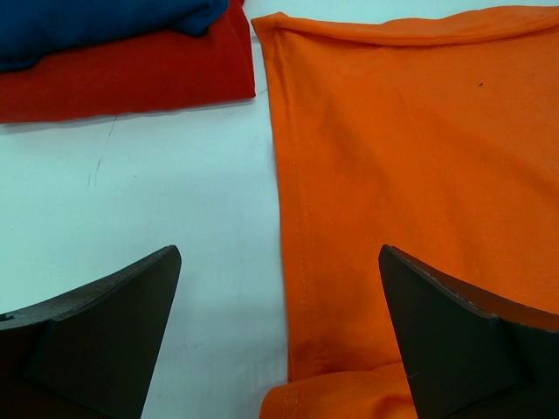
Q1. side-to-side offset of the red t-shirt at (131, 78) from fingertips
(A) left 10.1 centimeters
(B) right 10.1 centimeters
A1. (A) left 10.1 centimeters

